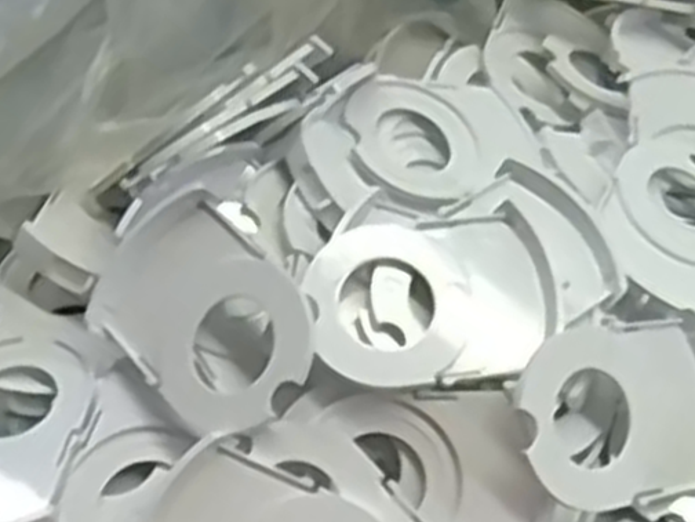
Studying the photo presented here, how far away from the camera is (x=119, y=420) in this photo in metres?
0.355

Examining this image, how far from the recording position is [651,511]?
327 millimetres

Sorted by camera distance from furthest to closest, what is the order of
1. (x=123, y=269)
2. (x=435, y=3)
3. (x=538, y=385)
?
(x=435, y=3), (x=123, y=269), (x=538, y=385)

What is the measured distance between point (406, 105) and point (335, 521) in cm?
15.2

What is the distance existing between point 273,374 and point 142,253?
66 mm

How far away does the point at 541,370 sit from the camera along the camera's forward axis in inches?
12.38

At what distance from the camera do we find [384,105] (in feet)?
1.264

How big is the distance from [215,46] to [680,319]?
0.203 m

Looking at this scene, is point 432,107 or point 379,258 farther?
point 432,107

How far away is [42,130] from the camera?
0.393 metres

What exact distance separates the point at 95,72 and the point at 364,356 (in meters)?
0.155

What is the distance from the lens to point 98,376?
364 millimetres

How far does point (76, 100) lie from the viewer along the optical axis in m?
0.397

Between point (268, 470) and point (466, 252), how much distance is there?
3.58 inches

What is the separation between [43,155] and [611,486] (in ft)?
0.752

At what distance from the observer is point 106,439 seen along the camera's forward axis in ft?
1.152

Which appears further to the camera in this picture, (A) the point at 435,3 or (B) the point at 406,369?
(A) the point at 435,3

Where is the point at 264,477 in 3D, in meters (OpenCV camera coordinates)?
(-0.025, 0.065, 0.325)

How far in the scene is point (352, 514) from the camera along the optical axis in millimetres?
321

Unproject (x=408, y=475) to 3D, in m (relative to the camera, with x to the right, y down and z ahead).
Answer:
(0.019, 0.066, 0.331)

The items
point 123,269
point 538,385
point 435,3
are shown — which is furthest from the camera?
point 435,3

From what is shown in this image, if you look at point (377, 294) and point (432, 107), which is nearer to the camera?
point (377, 294)

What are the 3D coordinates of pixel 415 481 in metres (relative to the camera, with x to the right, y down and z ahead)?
(0.021, 0.068, 0.330)
